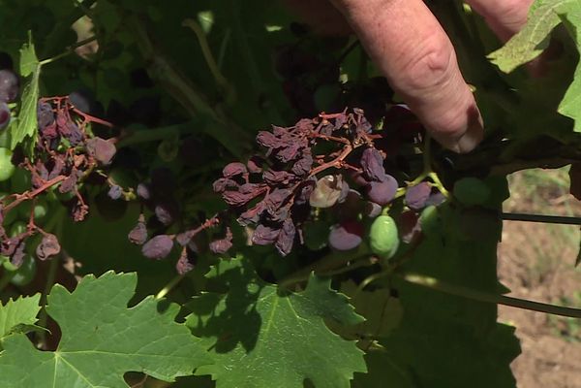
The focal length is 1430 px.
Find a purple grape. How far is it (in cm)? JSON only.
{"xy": [346, 236], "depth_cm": 49.8}
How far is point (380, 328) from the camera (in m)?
0.598
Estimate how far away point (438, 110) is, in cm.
47.5
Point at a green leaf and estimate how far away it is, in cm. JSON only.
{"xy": [27, 96], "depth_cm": 52.2}
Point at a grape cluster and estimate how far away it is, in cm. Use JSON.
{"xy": [323, 185], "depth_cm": 47.0}
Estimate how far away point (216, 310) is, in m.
0.531
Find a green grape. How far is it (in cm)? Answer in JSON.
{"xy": [383, 237], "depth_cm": 49.1}
